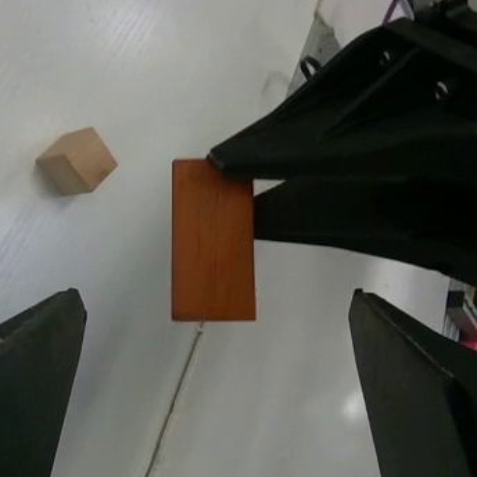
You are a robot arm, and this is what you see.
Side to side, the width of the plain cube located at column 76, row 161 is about 0.038 meters.
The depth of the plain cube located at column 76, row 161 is 0.323 meters.
